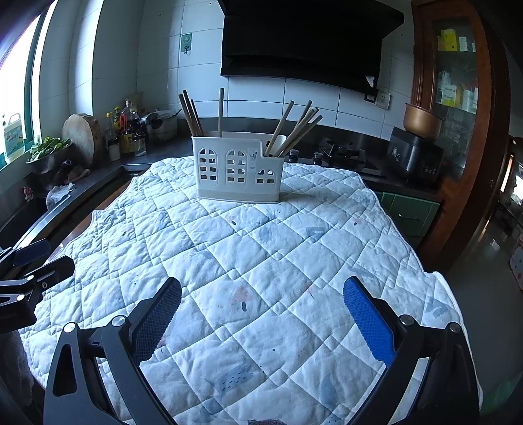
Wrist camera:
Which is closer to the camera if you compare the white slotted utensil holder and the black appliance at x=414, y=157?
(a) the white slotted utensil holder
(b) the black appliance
(a) the white slotted utensil holder
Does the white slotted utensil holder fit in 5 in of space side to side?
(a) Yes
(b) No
(b) No
